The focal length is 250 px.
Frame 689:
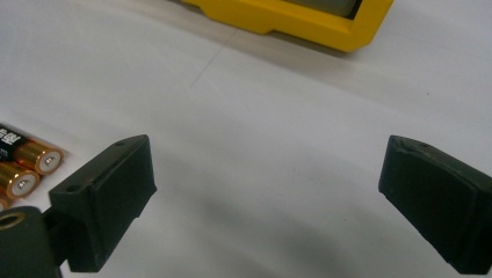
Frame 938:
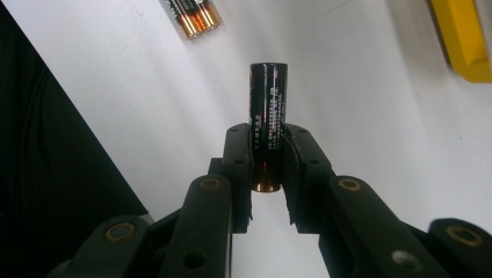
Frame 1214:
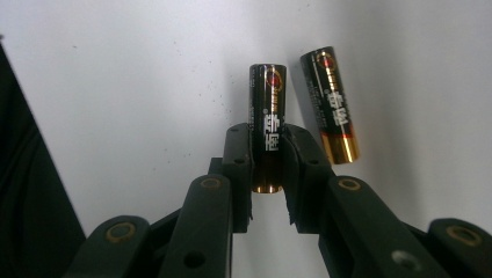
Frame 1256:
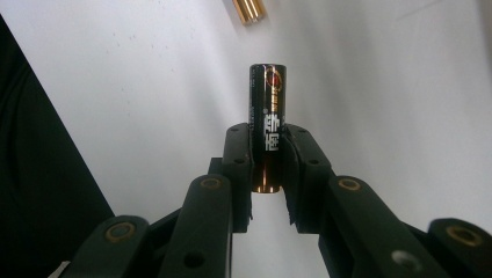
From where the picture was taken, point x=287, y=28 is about 14.9 centimetres away.
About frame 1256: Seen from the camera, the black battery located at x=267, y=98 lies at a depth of 9.9 centimetres.
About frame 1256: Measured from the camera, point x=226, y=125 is 15.7 centimetres away.
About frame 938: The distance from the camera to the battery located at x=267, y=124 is 9.9 centimetres.
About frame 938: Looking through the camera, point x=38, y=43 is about 19.3 centimetres away.
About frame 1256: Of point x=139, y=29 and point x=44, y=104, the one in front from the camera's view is point x=139, y=29.
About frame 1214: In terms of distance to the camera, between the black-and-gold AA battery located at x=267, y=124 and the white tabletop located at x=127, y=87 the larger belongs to the white tabletop.
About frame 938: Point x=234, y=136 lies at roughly 10.3 centimetres from the camera.
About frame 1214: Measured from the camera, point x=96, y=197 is 12.0 centimetres away.
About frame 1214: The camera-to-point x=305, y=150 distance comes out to 8.2 centimetres.
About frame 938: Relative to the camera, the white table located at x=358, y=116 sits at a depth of 21.7 centimetres.
